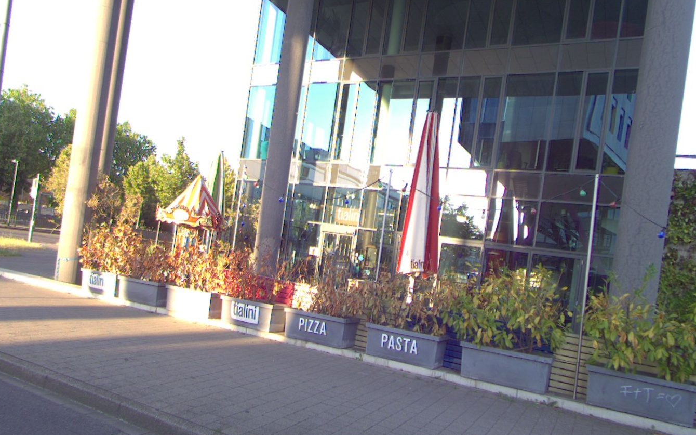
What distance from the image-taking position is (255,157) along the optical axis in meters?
19.4

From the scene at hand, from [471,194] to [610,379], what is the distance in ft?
33.1

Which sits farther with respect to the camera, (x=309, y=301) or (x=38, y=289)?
(x=38, y=289)

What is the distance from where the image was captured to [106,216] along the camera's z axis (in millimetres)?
11931

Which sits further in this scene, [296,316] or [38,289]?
[38,289]

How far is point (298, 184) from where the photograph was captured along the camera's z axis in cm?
1806

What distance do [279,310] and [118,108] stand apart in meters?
8.85

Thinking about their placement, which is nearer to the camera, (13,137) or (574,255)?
(574,255)

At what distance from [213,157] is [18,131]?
53.2m

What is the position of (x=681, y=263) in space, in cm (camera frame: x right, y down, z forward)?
(1076, 147, 1721)

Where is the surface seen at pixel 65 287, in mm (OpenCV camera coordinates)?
(-5670, 1349, 9908)

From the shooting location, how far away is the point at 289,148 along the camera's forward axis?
12035 millimetres

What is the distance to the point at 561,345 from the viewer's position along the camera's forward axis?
6109 millimetres

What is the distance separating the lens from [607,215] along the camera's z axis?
13873 mm

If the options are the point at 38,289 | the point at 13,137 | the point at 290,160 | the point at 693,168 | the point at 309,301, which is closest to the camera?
the point at 309,301

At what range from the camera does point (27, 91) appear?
220ft

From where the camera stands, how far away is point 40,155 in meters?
62.3

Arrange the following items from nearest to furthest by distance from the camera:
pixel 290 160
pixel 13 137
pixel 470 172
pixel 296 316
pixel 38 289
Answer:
pixel 296 316, pixel 38 289, pixel 290 160, pixel 470 172, pixel 13 137

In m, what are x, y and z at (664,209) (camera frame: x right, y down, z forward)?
(4.44, -0.10, 7.53)

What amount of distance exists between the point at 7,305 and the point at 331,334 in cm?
508

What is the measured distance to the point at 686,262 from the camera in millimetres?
17118

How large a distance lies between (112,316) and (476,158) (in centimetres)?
1104

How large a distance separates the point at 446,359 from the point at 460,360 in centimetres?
18
